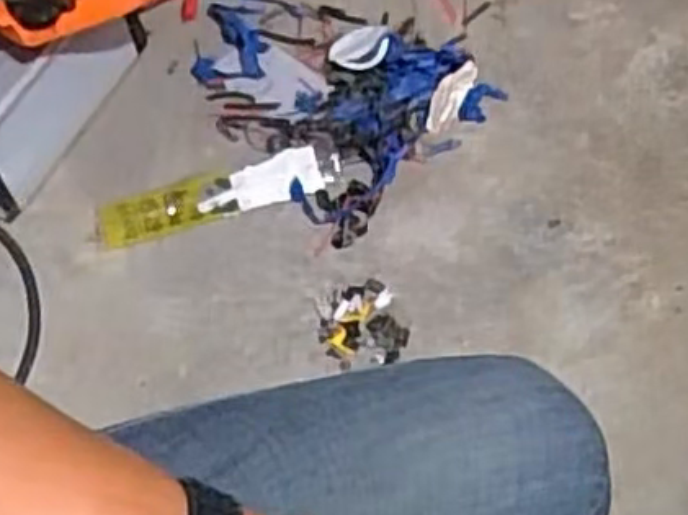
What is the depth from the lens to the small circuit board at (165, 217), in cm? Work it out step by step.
Opposite edges: (96, 222), (225, 184)
Physical size parallel to the image plane ≈ 13.2 cm
Apparent size = √((225 - 96)² + (222 - 184)²) = 134 px
Focal length ≈ 1030 px
Distance from the camera = focal length × physical size / apparent size = 1030 × 13.2 / 134 = 101.5 cm
